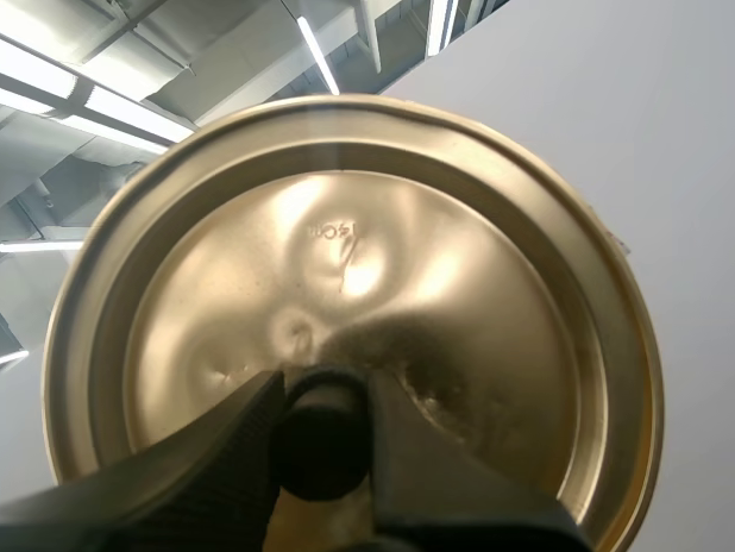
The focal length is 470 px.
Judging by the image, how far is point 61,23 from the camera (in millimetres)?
2055

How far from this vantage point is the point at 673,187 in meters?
0.46

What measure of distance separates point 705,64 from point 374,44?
3401 mm

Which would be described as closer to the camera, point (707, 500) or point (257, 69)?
point (707, 500)

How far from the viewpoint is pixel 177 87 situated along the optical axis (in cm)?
285.6

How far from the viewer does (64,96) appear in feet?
3.91

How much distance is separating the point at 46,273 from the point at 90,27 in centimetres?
140.1

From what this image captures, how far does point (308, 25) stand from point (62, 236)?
2.01 metres

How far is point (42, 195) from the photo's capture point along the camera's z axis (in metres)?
2.84

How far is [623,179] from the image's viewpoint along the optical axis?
1.538ft

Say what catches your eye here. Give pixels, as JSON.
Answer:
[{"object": "gold lid", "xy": [463, 289]}]

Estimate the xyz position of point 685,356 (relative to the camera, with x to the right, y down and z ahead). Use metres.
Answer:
(0.293, 0.074, 0.421)

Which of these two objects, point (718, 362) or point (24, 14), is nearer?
point (718, 362)

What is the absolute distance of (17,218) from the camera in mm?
2747

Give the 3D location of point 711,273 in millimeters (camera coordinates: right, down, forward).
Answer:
(325, -3, 430)

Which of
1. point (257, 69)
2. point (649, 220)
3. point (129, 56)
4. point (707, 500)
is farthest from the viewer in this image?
point (257, 69)

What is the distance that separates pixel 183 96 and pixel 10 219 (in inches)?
49.38

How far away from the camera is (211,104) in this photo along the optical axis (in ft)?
10.25
